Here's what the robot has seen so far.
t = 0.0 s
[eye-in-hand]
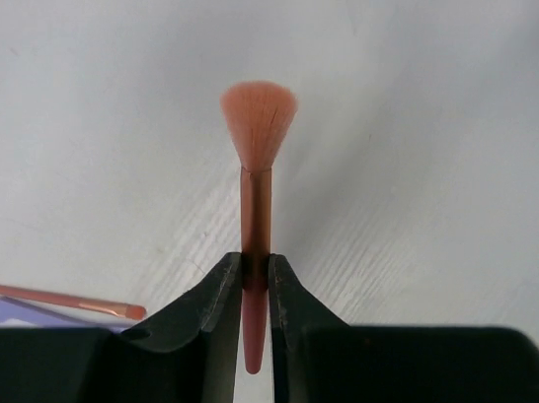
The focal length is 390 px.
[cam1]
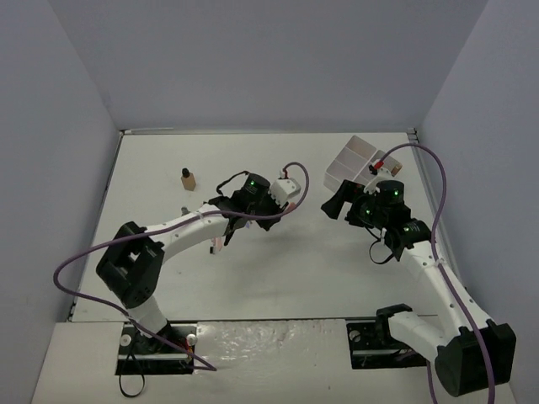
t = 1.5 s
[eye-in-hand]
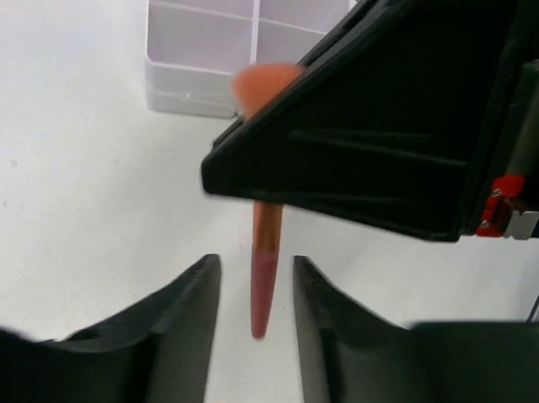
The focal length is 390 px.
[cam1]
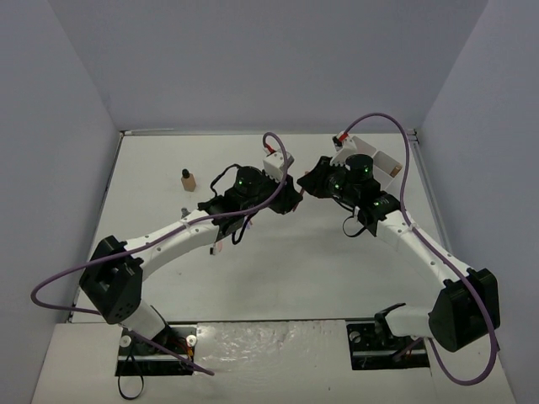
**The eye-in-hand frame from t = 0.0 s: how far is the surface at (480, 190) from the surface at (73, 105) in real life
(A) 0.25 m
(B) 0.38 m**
(A) 0.25 m

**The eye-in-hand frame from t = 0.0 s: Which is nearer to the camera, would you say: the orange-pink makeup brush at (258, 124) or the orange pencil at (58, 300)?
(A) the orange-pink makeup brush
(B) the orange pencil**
(A) the orange-pink makeup brush

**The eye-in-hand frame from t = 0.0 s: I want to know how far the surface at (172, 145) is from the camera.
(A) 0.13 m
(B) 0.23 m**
(B) 0.23 m

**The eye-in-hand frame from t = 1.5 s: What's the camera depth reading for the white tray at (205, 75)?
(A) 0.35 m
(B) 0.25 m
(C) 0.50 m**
(A) 0.35 m

